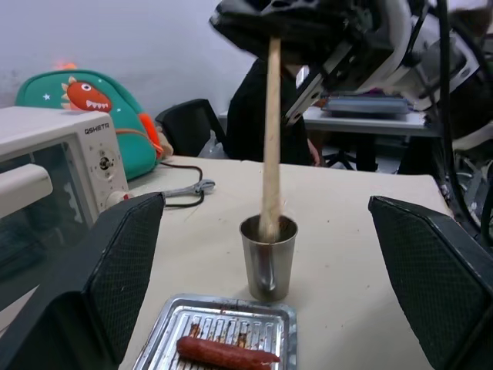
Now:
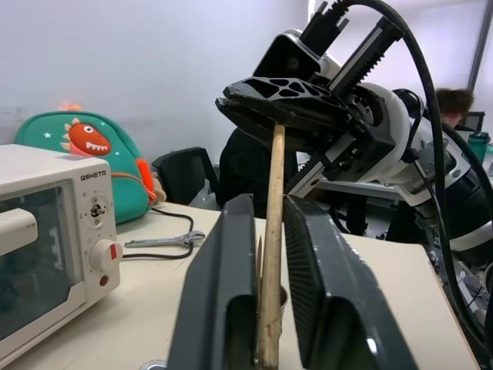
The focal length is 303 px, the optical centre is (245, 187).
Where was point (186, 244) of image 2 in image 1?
[197, 193]
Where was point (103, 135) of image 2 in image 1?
[102, 92]
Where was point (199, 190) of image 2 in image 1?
[205, 142]
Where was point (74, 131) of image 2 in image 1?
[72, 90]
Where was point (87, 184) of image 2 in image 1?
[92, 137]
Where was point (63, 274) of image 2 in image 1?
[84, 226]
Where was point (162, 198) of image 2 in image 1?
[169, 152]
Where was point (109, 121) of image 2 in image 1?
[106, 77]
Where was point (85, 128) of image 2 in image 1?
[83, 86]
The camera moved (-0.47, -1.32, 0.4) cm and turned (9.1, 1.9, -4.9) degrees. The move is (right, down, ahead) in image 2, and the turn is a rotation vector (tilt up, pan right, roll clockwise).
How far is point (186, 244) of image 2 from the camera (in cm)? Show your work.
Match in image 1: (197, 193)
Lens distortion: small
Without the rotation = (197, 193) rotated by (-9.1, -1.9, 4.9) degrees = (183, 237)
Shift in y = 237 - 244 = -7 px, too small to triangulate
Depth ≈ 57.3 cm
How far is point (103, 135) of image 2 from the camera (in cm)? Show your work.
Match in image 1: (102, 92)
Lens distortion: small
Without the rotation = (102, 92) rotated by (-9.1, -1.9, 4.9) degrees = (102, 130)
Shift in y = 130 - 135 = -5 px, too small to triangulate
Depth ≈ 64.0 cm
